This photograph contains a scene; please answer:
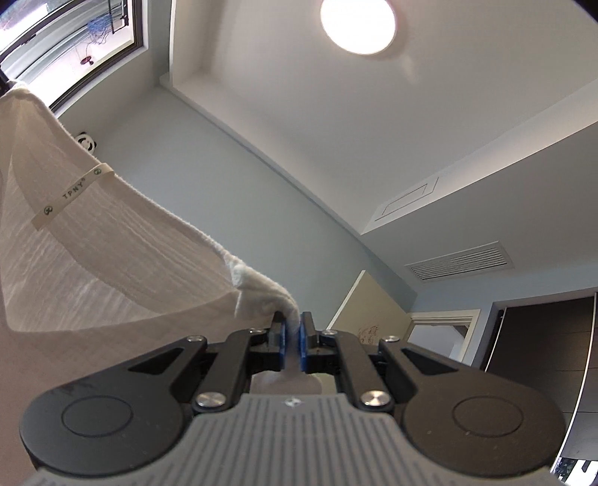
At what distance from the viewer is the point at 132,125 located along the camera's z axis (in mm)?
2061

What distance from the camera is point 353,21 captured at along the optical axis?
1.18 meters

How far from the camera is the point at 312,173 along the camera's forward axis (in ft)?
8.09

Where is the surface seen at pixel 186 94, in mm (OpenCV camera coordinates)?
(-1005, -1457, 2165)

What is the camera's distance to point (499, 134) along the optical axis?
4.130 ft

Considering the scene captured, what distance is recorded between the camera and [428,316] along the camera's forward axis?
2339 millimetres

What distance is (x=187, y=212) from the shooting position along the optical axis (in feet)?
6.96

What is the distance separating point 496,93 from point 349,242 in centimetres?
178.3

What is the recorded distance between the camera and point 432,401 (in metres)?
0.05

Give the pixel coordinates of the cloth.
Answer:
(93, 269)

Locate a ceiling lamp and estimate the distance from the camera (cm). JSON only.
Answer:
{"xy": [356, 26], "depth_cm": 120.1}

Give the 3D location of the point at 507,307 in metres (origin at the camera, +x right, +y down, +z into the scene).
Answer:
(1.594, 0.429, 1.612)

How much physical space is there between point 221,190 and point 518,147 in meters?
2.18

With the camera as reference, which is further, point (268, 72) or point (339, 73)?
point (268, 72)

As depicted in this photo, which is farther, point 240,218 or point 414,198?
point 240,218

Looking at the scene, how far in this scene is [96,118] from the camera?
5.743 feet

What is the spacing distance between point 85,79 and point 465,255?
336.4cm

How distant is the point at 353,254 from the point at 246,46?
6.627 ft
